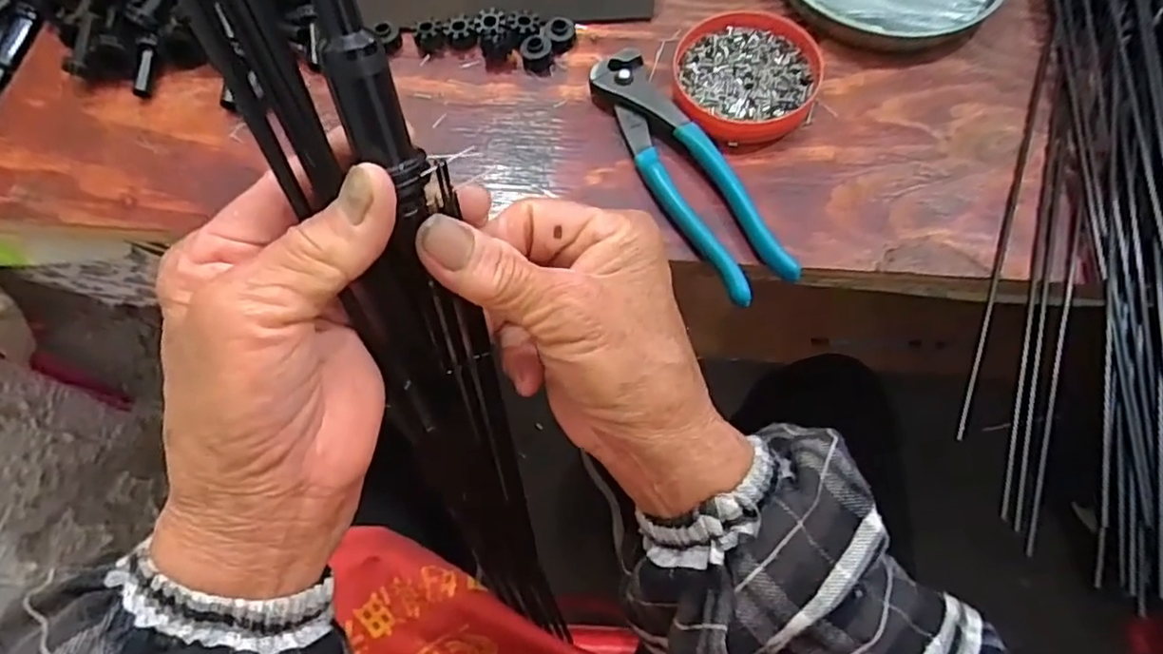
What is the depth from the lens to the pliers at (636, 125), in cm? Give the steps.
Edges: (621, 50), (786, 280)
Real size parallel to the image plane ≈ 15.0 cm
Size in pixels = √((786 − 621)² + (280 − 50)²) = 283 px
Focal length ≈ 650 px
Distance = focal length × real size ÷ size in pixels = 650 × 15.0 ÷ 283 = 34.5 cm
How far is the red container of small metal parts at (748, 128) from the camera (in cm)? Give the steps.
Edges: (673, 75), (823, 75)
Real size parallel to the image plane ≈ 8.5 cm
Size in pixels = 823 − 673 = 150 px
Distance = focal length × real size ÷ size in pixels = 650 × 8.5 ÷ 150 = 36.8 cm
